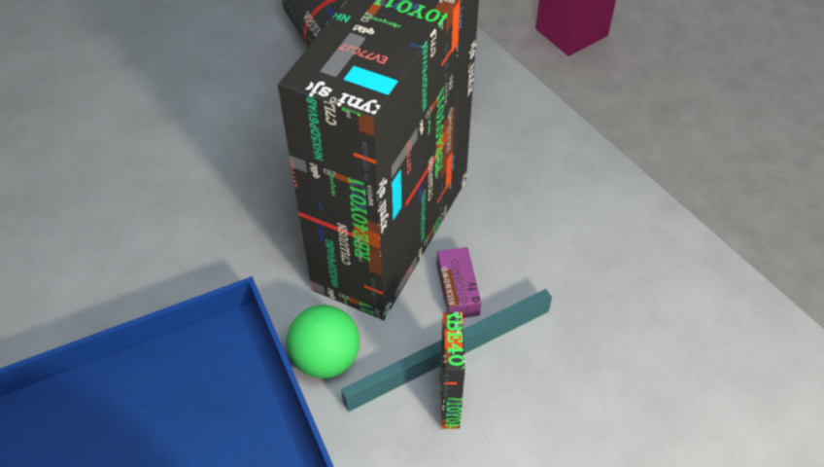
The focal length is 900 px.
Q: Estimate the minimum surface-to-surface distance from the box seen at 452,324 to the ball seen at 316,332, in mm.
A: About 59 mm
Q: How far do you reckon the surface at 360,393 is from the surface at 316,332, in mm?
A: About 54 mm
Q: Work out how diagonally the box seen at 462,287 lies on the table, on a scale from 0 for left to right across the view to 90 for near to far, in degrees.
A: About 81 degrees
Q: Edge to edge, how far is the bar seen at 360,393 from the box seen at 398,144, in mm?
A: About 46 mm
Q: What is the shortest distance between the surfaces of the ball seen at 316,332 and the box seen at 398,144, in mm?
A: About 22 mm
